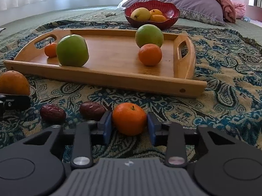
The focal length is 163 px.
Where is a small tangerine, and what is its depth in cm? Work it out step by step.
Pixel: (129, 118)
Endpoints: (128, 136), (130, 102)
Size in the image = sqrt((130 - 128)^2 + (136 - 102)^2) = 34 px
Physical size ≈ 2.9 cm
Depth = focal length * physical size / size in the image = 163 * 2.9 / 34 = 13.9 cm
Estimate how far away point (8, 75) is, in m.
0.172
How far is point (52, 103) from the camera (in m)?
0.194
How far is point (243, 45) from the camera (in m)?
0.390
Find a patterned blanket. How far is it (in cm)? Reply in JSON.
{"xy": [241, 89], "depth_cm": 21.3}
